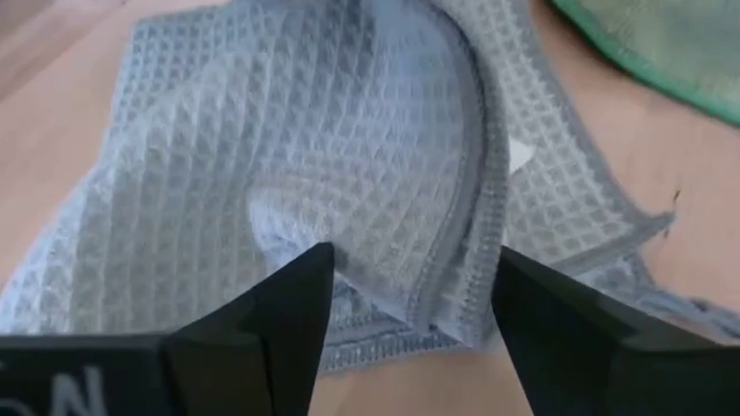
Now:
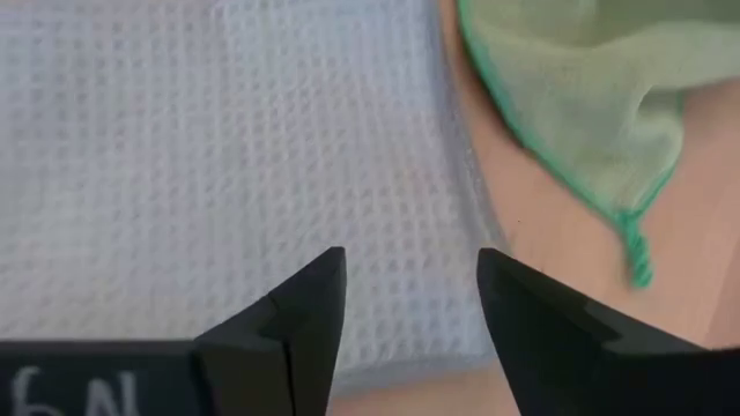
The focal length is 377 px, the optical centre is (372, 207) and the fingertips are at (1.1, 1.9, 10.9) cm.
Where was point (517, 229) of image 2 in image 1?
[634, 155]
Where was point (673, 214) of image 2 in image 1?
out of view
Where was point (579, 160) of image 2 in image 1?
[701, 73]
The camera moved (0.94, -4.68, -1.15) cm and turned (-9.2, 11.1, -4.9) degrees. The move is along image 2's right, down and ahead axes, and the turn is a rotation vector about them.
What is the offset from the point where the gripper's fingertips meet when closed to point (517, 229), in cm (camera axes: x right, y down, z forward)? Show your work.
Same point in image 1: (634, 155)
Lens distortion: small
Corrected for the turn = (634, 155) rotated by (9.2, -11.1, 4.9) degrees = (549, 119)
Parallax in y = 119 − 229 = -110 px
Pixels from centre = 119 − 207 = -88 px
Depth = (focal length × move down − pixels from centre × move ahead) / parallax = (377 × (-4.68) − (-88) × (-1.15)) / (-110) = (-1764.36 − 101.2) / (-110) = -1865.56 / (-110) = 17.0 cm
Right of the camera = (x − centre x) × depth / focal length = (517 − 372) × 17.0 / 377 = 6.5 cm
Down from the camera = (y − centre y) × depth / focal length = (229 − 207) × 17.0 / 377 = 1.0 cm
Offset = (right, down, depth) − fingertips = (6.5, 1.0, 17.0) − (1.1, 1.9, 10.9) = (5.4, -0.9, 6.1) cm
Between the fingers? no
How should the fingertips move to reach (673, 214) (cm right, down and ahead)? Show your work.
Same point in image 1: out of view, so can't triangulate
Depth by eye ≈ 17.5 cm
Right of the camera ≈ 14.2 cm
Down from the camera ≈ 0.3 cm
Offset = (right, down, depth) − fingertips = (14.2, 0.3, 17.5) − (1.1, 1.9, 10.9) = (13.1, -1.6, 6.6) cm
Between the fingers? no
